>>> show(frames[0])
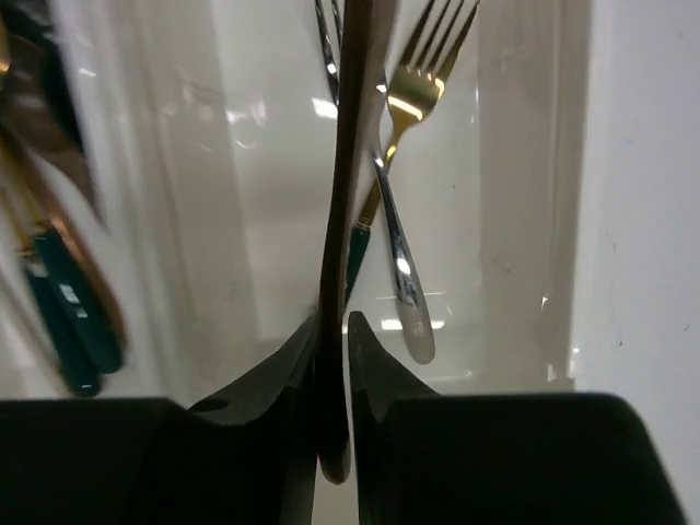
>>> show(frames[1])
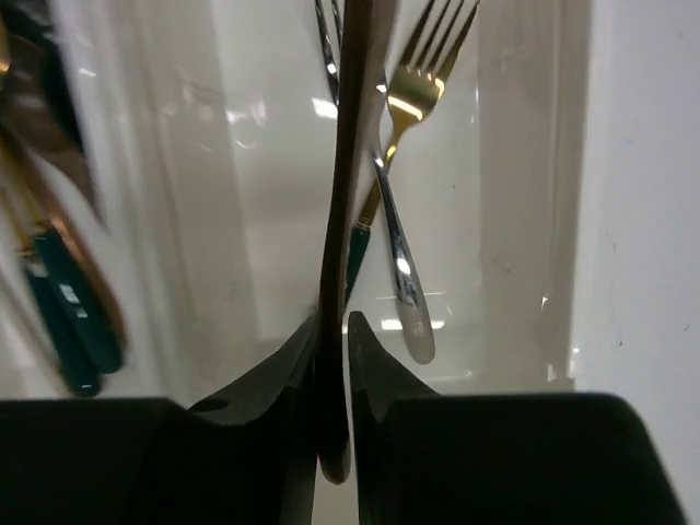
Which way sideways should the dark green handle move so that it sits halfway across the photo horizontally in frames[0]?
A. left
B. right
B

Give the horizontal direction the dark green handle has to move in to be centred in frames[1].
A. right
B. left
A

